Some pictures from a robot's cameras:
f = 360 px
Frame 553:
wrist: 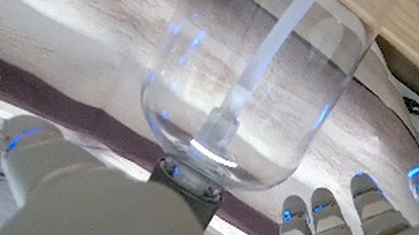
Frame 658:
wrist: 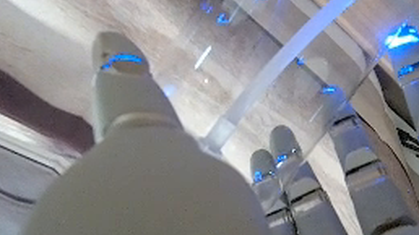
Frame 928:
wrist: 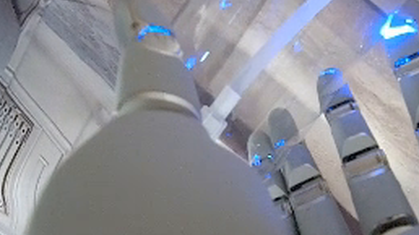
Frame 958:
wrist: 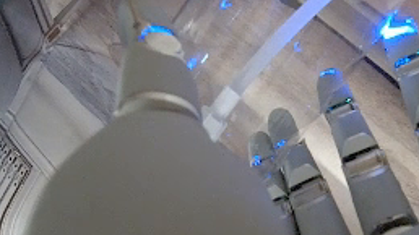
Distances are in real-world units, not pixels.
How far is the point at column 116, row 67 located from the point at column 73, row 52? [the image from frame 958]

6.5 cm

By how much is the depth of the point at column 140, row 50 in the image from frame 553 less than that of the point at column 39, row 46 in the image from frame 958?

18.7 cm

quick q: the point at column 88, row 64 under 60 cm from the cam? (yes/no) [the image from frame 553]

Yes

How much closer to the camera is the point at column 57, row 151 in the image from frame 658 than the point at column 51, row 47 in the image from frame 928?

13.1 cm

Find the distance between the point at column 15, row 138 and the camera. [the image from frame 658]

36.6 cm

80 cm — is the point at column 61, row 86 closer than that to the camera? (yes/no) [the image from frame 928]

Yes

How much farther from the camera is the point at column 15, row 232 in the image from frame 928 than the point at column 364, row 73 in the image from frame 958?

27.5 cm

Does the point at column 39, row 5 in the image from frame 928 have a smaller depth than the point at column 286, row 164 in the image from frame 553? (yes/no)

No

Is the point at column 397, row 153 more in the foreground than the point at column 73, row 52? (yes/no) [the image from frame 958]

Yes

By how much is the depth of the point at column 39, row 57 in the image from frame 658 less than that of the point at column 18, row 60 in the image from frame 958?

21.2 cm

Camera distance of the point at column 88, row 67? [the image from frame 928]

47.7 cm

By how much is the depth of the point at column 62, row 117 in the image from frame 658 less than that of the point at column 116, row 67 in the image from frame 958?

12.5 cm

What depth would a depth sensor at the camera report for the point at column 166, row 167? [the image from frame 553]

14.4 cm

